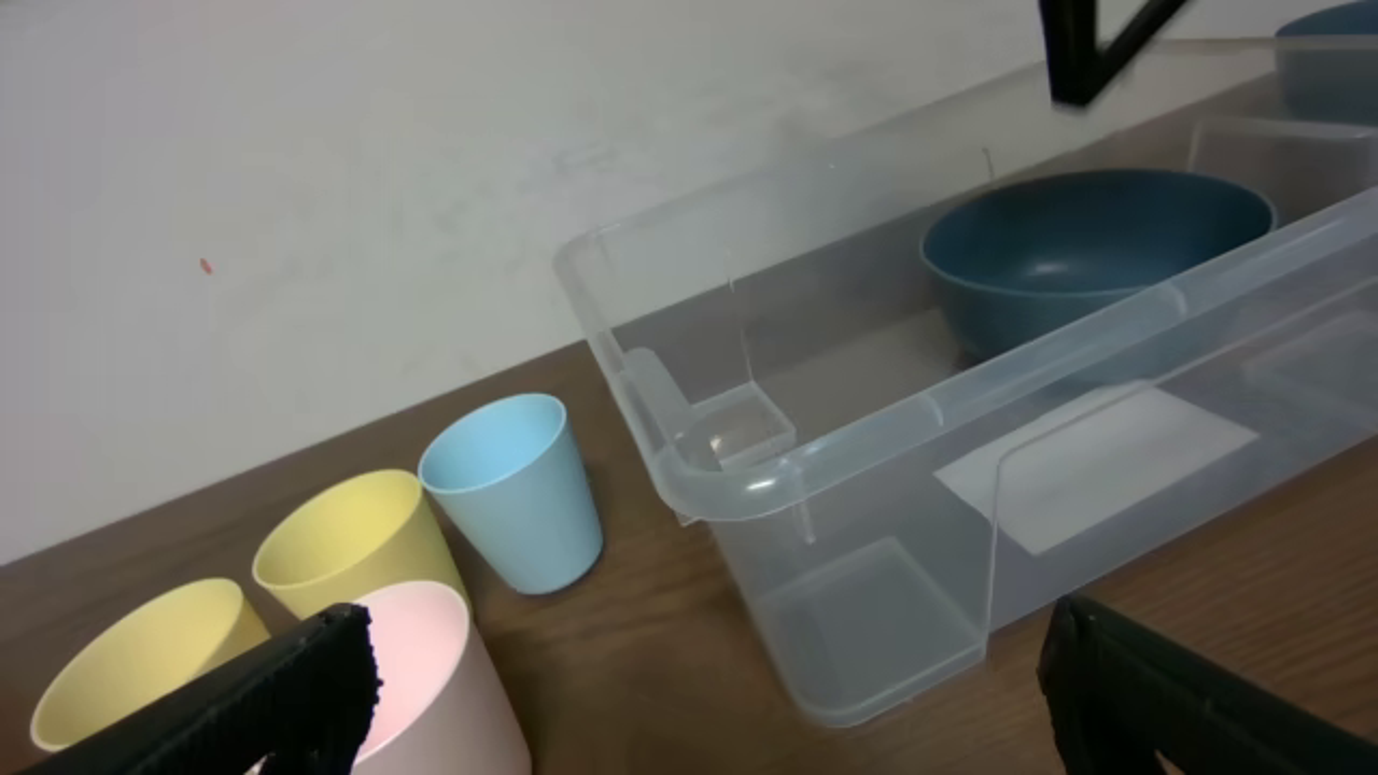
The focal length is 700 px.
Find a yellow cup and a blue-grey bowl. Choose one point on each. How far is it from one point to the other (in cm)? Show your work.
Yellow cup: pixel (347, 534), depth ≈ 34.7 cm
Blue-grey bowl: pixel (1060, 244), depth ≈ 45.4 cm
Difference in the image plane ≈ 44.4 cm
Depth difference = 45.4 - 34.7 = 10.7 cm
Straight-line distance = √(difference in the image plane² + depth difference²) = √(44.4² + 10.7²) = 45.7 cm
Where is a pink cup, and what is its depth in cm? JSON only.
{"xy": [442, 730], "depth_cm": 21.7}
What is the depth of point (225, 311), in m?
0.54
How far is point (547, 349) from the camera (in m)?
0.62
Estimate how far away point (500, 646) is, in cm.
34.1
